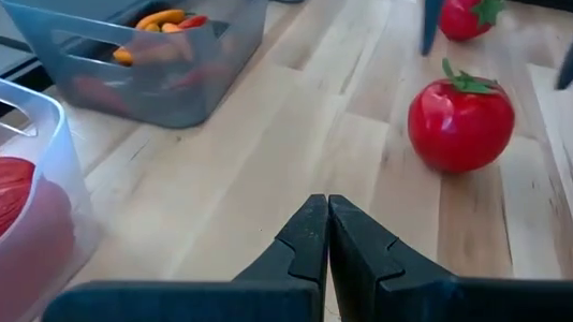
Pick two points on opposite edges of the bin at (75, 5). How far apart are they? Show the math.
Physical span ≈ 18.7 cm
Edge pixels: (28, 41), (260, 41)
Span in pixels = 260 - 28 = 232 px
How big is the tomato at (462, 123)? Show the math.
Physical span ≈ 6.6 cm
Edge pixels: (412, 101), (507, 144)
Span in pixels = √((507 - 412)² + (144 - 101)²) = 104 px
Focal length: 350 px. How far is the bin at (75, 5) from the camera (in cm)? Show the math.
Depth = focal length · physical span / span in pixels = 350 · 18.7 / 232 = 28.2 cm
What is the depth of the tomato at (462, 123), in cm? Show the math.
Depth = focal length · physical span / span in pixels = 350 · 6.6 / 104 = 22.2 cm
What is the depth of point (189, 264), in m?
0.187
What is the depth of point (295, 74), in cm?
32.8
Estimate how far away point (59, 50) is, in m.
0.232
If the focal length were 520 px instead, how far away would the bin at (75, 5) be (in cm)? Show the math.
Depth = focal length · physical span / span in pixels = 520 · 18.7 / 232 = 41.9 cm
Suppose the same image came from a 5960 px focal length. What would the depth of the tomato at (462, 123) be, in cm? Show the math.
Depth = focal length · physical span / span in pixels = 5960 · 6.6 / 104 = 378.2 cm
